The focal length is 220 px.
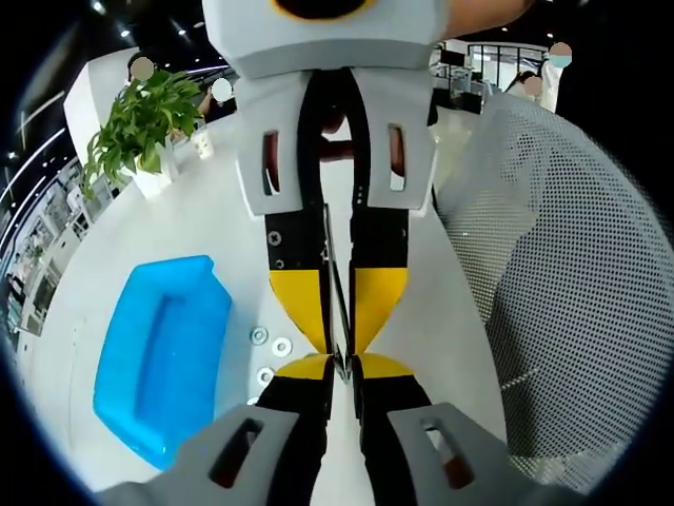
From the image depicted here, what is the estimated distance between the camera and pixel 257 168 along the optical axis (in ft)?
0.247

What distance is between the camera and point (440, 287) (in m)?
0.174

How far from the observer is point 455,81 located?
125.60 inches

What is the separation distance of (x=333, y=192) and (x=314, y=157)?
0.208 metres

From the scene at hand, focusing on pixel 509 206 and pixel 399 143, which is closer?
pixel 399 143

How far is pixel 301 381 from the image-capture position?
0.077 metres

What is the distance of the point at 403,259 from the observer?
0.278 ft

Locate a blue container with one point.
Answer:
[159, 353]

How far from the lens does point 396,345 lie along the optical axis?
0.481 feet

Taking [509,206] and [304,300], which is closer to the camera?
[304,300]

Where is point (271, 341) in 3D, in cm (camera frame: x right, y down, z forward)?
(-5.4, 6.8, 15.8)

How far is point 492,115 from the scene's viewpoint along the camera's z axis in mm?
155

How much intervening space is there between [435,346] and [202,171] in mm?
583

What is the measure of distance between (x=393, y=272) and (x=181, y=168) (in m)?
0.741

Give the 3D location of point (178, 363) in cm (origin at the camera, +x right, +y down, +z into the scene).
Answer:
(-10.3, 6.9, 10.0)

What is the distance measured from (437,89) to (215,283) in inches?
200.93

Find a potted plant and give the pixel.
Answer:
[142,120]

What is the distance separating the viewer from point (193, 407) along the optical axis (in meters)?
0.097

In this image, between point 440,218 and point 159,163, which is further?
point 159,163
